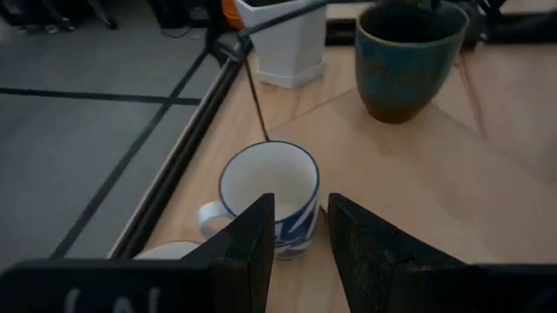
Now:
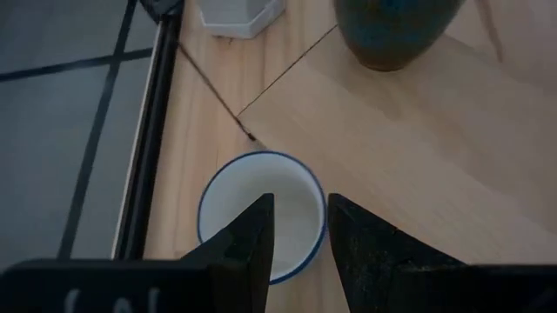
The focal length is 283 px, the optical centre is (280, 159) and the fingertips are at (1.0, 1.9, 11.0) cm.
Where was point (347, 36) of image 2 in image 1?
[360, 87]
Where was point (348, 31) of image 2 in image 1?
[362, 84]
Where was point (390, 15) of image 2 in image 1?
[390, 72]
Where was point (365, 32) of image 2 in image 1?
[372, 84]
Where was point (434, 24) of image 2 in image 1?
[425, 89]
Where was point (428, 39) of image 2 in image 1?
[420, 100]
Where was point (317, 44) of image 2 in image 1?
[340, 97]
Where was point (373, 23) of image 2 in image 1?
[380, 78]
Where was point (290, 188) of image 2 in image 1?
[292, 181]
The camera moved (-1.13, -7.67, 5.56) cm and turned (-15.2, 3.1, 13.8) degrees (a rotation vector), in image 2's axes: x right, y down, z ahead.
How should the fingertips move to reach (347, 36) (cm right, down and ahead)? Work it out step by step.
Match in image 1: (360, 87)
Lens distortion: small
Without the rotation = (360, 87) rotated by (15.2, -3.1, -13.8) degrees = (321, -17)
Disparity in y = -17 - 36 = -53 px
Pixels from centre = -17 - 159 = -176 px
Depth = (focal length × move down - pixels from centre × move ahead) / disparity = (283 × (-7.67) - (-176) × 5.56) / (-53) = (-2170.61 - (-978.56)) / (-53) = -1192.05 / (-53) = 22.5 cm
Right of the camera = (x - centre x) × depth / focal length = (347 - 280) × 22.5 / 283 = 5.3 cm
Down from the camera = (y - centre y) × depth / focal length = (36 - 159) × 22.5 / 283 = -9.8 cm
From the fingertips = (right, down, depth) - fingertips = (5.3, -9.8, 22.5) - (1.0, 1.9, 11.0) = (4.3, -11.7, 11.5) cm
Would the fingertips close on that exact spot? no
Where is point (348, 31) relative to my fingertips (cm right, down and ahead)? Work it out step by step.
Match in image 1: (362, 84)
Lens distortion: small
Without the rotation = (362, 84) rotated by (15.2, -3.1, -13.8) degrees = (323, -21)
Disparity in y = -21 - 31 = -52 px
Pixels from centre = -21 - 159 = -180 px
Depth = (focal length × move down - pixels from centre × move ahead) / disparity = (283 × (-7.67) - (-180) × 5.56) / (-52) = (-2170.61 - (-1000.8)) / (-52) = -1169.81 / (-52) = 22.5 cm
Right of the camera = (x - centre x) × depth / focal length = (348 - 280) × 22.5 / 283 = 5.4 cm
Down from the camera = (y - centre y) × depth / focal length = (31 - 159) × 22.5 / 283 = -10.2 cm
From the fingertips = (right, down, depth) - fingertips = (5.4, -10.2, 22.5) - (1.0, 1.9, 11.0) = (4.4, -12.1, 11.5) cm
Would the fingertips close on that exact spot? no
